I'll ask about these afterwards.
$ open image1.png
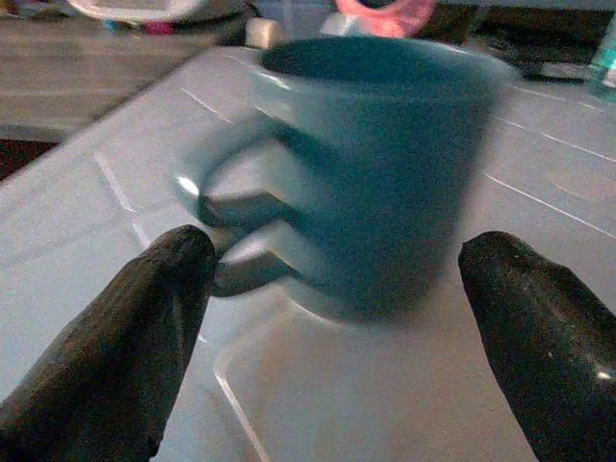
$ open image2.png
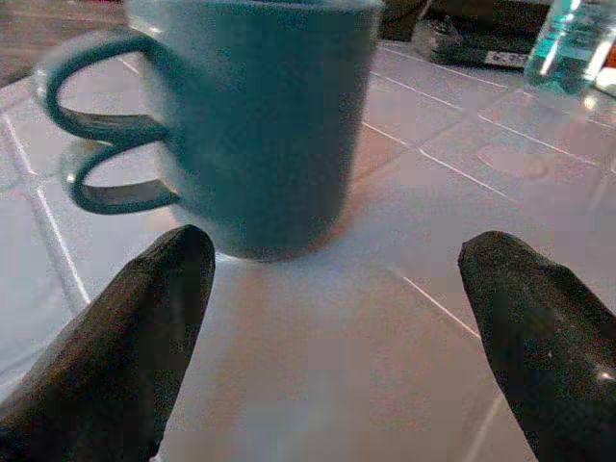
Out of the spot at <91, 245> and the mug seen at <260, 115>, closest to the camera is the mug seen at <260, 115>.
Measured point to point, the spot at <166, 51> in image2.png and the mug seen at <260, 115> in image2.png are 1.2 inches apart.
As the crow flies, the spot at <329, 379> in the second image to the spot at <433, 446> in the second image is 1.2 inches.
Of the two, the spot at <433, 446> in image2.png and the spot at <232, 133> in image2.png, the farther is the spot at <232, 133> in image2.png.
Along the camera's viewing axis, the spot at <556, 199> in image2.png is 8.4 inches out.
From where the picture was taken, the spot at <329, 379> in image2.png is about 4.4 inches away.
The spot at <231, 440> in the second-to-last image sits 4.3 inches from the camera.
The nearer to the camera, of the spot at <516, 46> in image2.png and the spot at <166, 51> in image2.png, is the spot at <166, 51> in image2.png.
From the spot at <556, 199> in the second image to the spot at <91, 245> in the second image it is 9.1 inches.
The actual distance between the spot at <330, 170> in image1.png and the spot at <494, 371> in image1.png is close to 2.4 inches.
